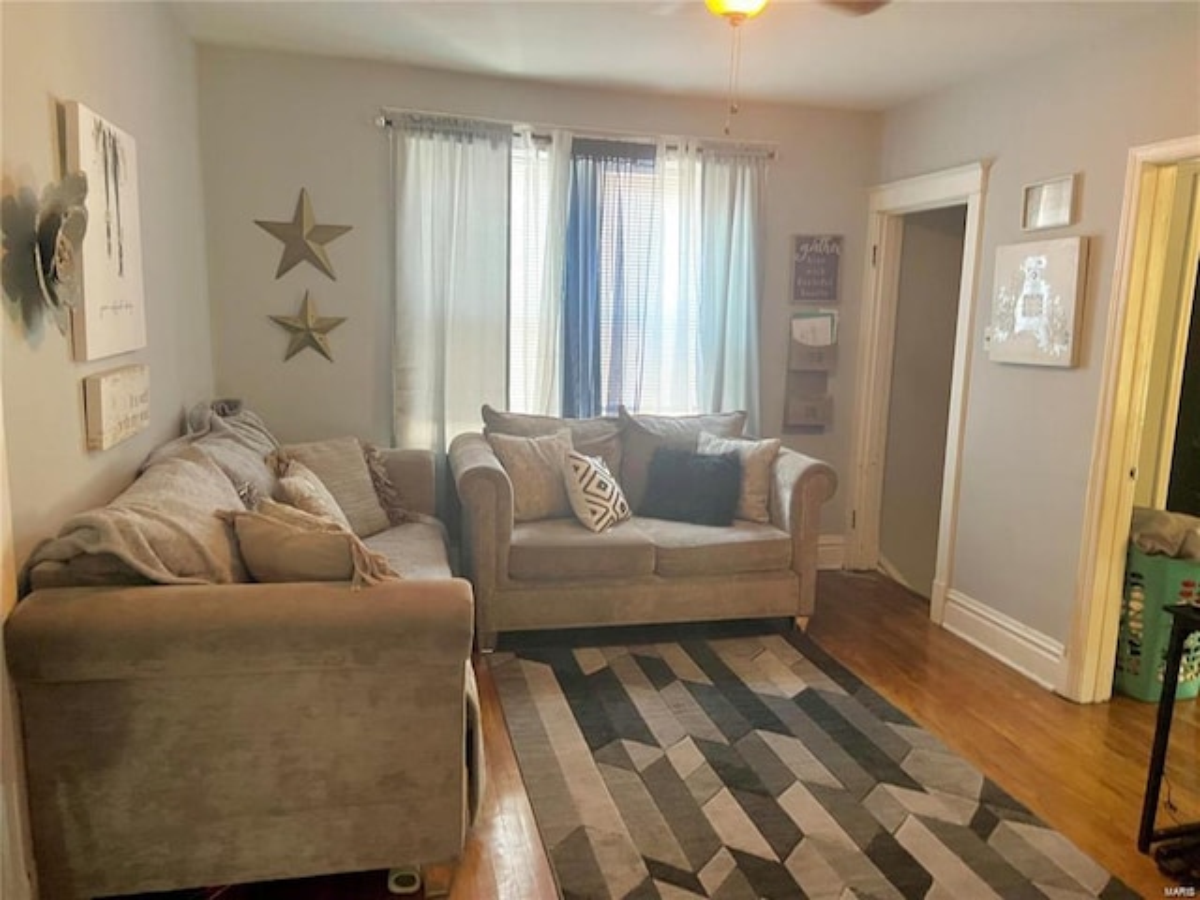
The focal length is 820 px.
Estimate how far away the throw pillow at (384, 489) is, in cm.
364.0
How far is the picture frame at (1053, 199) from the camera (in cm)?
329.1
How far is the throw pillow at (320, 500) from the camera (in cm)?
270.5
